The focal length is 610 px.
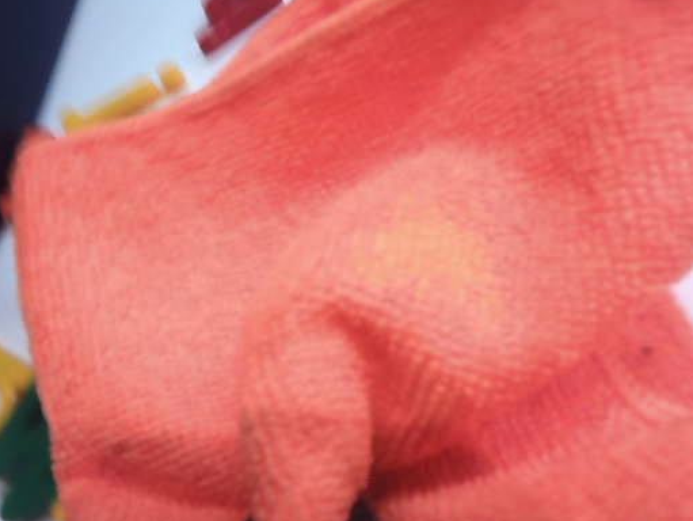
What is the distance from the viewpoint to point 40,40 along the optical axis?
21.5 centimetres

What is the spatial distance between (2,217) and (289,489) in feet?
0.480

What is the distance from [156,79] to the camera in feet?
0.666

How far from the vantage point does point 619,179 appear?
0.350 feet

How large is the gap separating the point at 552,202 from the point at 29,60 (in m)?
0.181

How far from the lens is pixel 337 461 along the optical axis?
8.9cm

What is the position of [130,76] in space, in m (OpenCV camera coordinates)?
(-0.072, -0.061, 0.209)

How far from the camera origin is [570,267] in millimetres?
104

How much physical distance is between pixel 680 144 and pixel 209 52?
5.86 inches

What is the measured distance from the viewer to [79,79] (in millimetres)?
217

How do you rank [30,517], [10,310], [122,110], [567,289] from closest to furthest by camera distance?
[567,289] → [30,517] → [10,310] → [122,110]

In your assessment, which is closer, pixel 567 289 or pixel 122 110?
pixel 567 289

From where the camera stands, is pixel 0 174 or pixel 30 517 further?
pixel 0 174

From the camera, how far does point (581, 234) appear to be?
10.6cm

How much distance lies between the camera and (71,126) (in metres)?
0.198

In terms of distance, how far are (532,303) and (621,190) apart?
0.027 meters

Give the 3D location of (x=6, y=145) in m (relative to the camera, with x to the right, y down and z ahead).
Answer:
(-0.104, -0.035, 0.194)
